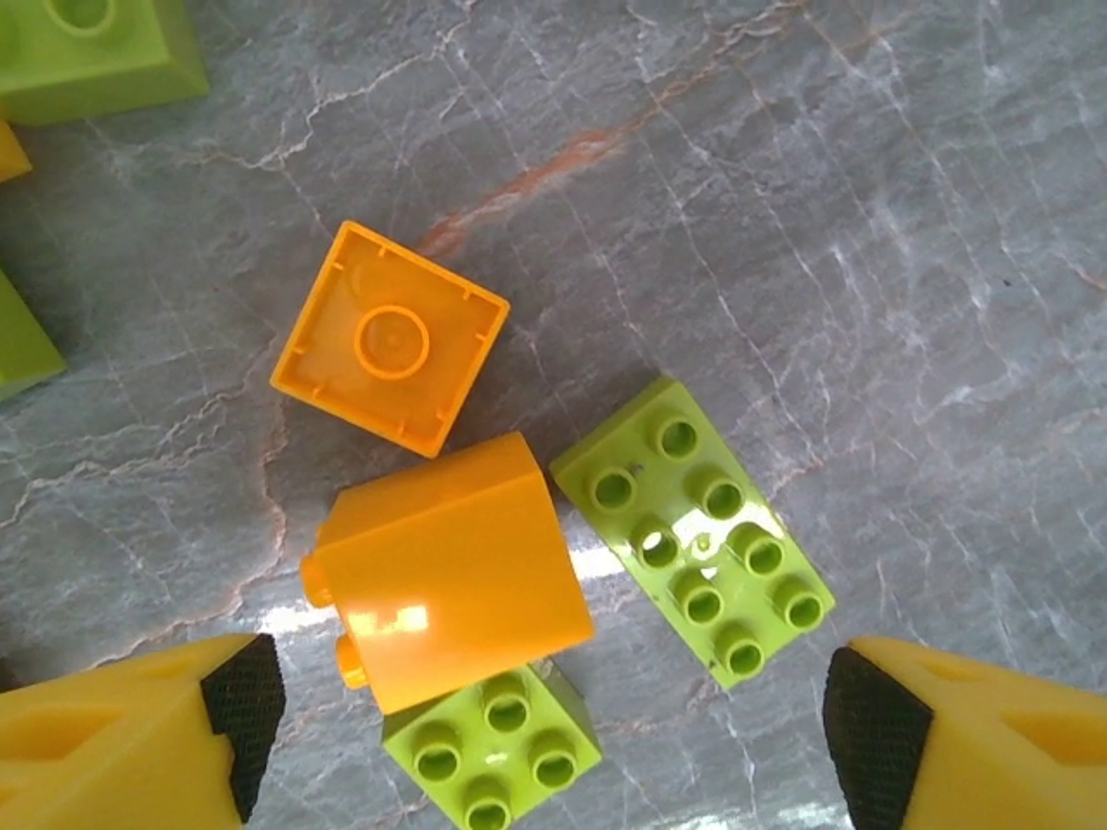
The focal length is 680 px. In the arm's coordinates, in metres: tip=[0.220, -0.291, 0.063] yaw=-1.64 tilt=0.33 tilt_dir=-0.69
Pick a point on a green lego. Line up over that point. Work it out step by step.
Green lego: at (654, 479)
Spot straight below the gripper: (532, 606)
Gap right in the picture: about 0.028 m
Gap up in the picture: about 0.014 m
Picture right, in the arm's axes = (cos(yaw), sin(yaw)) = (cos(-1.64), sin(-1.64)) = (-0.069, -0.998)
Picture up, in the arm's axes = (-sin(yaw), cos(yaw)) = (0.998, -0.069)
Move = gap right * picture right + gap up * picture up = 0.028 * (-0.069, -0.998) + 0.014 * (0.998, -0.069) = (0.012, -0.029) m
New position = tip + move = (0.220, -0.291) + (0.012, -0.029) = (0.232, -0.320) m
Distance to move = sqrt(0.012^2 + (-0.029)^2) = 0.031 m
Lined up already (within 0.02 m)? 0.031 >= 0.02, so no
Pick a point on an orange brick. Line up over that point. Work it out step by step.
Orange brick: at (393, 336)
Spot straight below the gripper: (532, 606)
Gap right in the picture: about -0.021 m
Gap up in the picture: about 0.044 m
Picture right, in the arm's axes = (cos(yaw), sin(yaw)) = (cos(-1.64), sin(-1.64)) = (-0.069, -0.998)
Picture up, in the arm's axes = (-sin(yaw), cos(yaw)) = (0.998, -0.069)
Move = gap right * picture right + gap up * picture up = -0.021 * (-0.069, -0.998) + 0.044 * (0.998, -0.069) = (0.045, 0.018) m
New position = tip + move = (0.220, -0.291) + (0.045, 0.018) = (0.265, -0.273) m
Distance to move = sqrt(0.045^2 + 0.018^2) = 0.048 m
Lined up already (within 0.02 m)? 0.048 >= 0.02, so no
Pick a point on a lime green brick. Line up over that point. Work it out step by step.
Lime green brick: at (78, 59)
Spot straight below the gripper: (532, 606)
Gap right in the picture: about -0.063 m
Gap up in the picture: about 0.087 m
Picture right, in the arm's axes = (cos(yaw), sin(yaw)) = (cos(-1.64), sin(-1.64)) = (-0.069, -0.998)
Picture up, in the arm's axes = (-sin(yaw), cos(yaw)) = (0.998, -0.069)
Move = gap right * picture right + gap up * picture up = -0.063 * (-0.069, -0.998) + 0.087 * (0.998, -0.069) = (0.091, 0.057) m
New position = tip + move = (0.220, -0.291) + (0.091, 0.057) = (0.311, -0.234) m
Distance to move = sqrt(0.091^2 + 0.057^2) = 0.107 m
Lined up already (within 0.02 m)? 0.107 >= 0.02, so no
